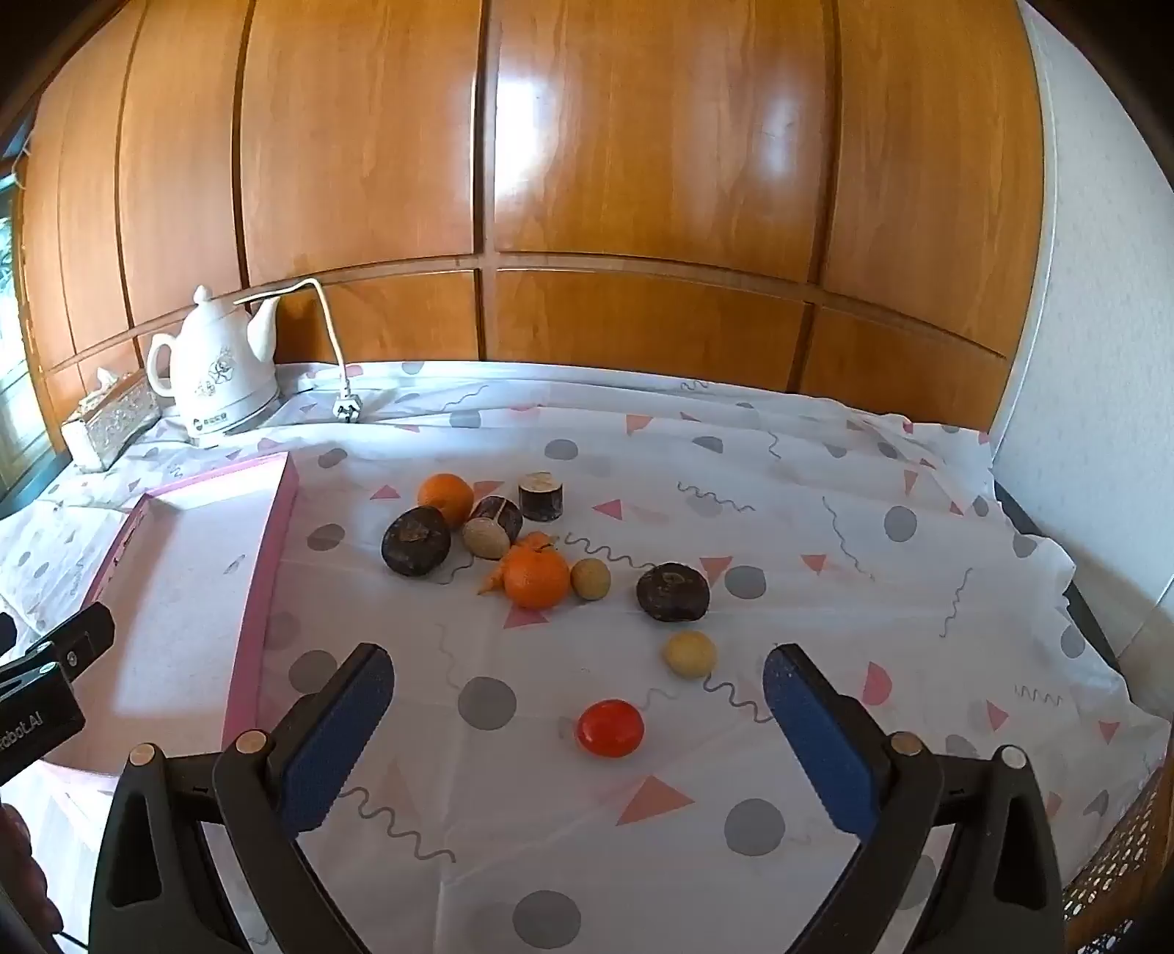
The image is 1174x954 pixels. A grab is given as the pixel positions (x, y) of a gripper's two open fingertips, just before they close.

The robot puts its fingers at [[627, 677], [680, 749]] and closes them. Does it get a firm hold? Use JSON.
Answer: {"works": false, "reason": "misses"}

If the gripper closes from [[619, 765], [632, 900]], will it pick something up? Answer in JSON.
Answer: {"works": false, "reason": "misses"}

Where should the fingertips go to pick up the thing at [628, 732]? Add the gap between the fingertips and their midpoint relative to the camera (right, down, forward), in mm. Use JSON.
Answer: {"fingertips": [[556, 722], [662, 747]], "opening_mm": 52, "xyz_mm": [15, 107, 196]}

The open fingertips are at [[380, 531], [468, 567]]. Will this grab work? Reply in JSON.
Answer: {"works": true}

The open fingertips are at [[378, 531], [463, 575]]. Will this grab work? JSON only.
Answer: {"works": true}

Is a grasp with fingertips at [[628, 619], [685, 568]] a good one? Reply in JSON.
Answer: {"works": true}

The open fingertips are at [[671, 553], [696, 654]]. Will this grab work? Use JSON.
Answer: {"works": false, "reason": "blocked"}

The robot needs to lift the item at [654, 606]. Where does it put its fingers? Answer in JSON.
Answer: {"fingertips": [[620, 584], [722, 613]]}

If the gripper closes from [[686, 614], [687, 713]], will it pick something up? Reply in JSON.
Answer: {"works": false, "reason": "blocked"}

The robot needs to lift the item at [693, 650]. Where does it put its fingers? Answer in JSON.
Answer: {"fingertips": [[646, 644], [731, 676]]}

